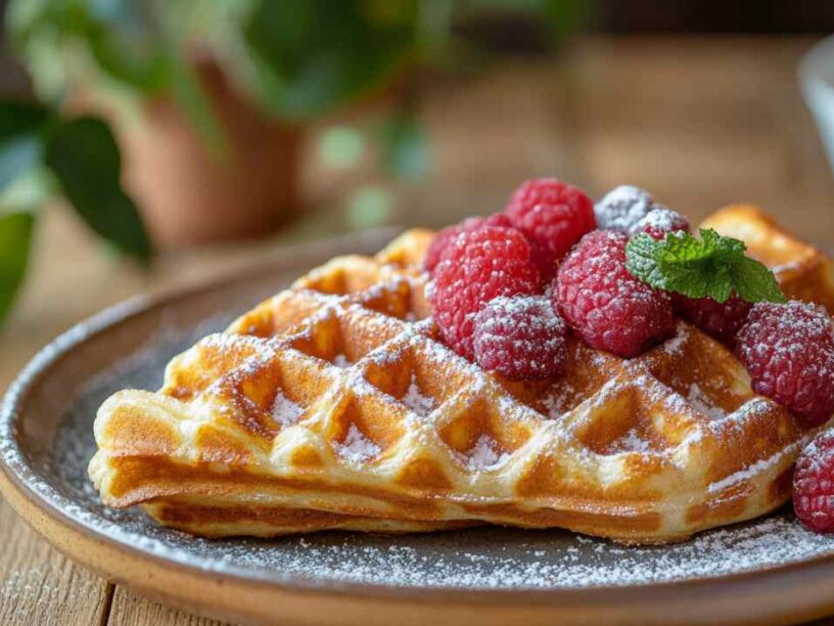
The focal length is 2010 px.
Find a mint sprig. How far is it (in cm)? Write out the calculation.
Location: (700, 266)
Edge pixels: (624, 252), (784, 296)
Size in pixels = √((784 − 624)² + (296 − 252)²) = 166 px
Actual size ≈ 3.6 cm
Depth = focal length × actual size / size in pixels = 2010 × 3.6 / 166 = 43.6 cm
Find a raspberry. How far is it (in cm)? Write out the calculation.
Location: (478, 279)
Edge pixels: (439, 332), (518, 230)
Size in pixels = √((518 − 439)² + (332 − 230)²) = 129 px
Actual size ≈ 2.8 cm
Depth = focal length × actual size / size in pixels = 2010 × 2.8 / 129 = 43.6 cm
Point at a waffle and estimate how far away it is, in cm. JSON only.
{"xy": [466, 427], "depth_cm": 43.7}
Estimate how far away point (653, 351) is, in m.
0.447
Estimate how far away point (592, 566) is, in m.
0.419
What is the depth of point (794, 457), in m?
0.439
